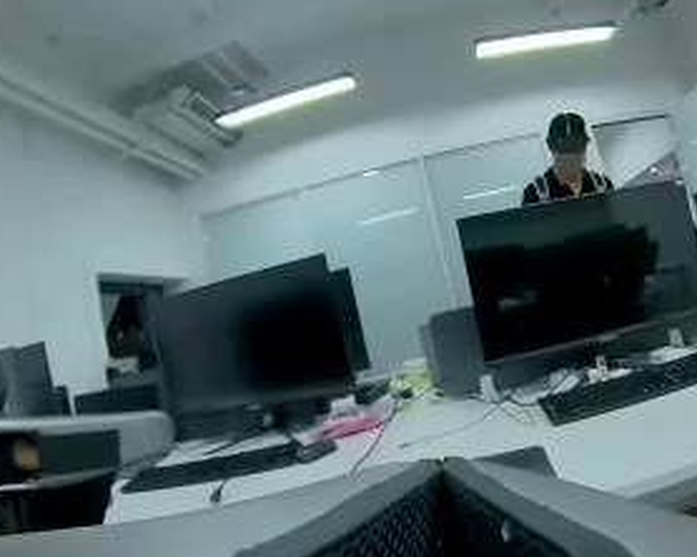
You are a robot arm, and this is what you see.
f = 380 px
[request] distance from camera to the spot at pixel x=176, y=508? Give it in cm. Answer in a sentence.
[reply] From where the picture was taken, the spot at pixel x=176, y=508 is about 67.3 cm away.
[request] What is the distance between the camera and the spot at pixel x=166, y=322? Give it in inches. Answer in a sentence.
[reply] Seen from the camera, the spot at pixel x=166, y=322 lies at a depth of 44.7 in.
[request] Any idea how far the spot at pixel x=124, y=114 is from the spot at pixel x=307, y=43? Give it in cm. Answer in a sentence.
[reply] The spot at pixel x=307, y=43 lies at a distance from the spot at pixel x=124, y=114 of about 190.8 cm.
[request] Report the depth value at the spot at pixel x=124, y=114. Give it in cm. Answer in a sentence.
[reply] Seen from the camera, the spot at pixel x=124, y=114 lies at a depth of 349.1 cm.
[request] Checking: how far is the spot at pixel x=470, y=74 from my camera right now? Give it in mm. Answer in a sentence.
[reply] The spot at pixel x=470, y=74 is at a depth of 3253 mm.
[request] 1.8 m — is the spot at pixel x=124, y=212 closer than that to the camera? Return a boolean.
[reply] False
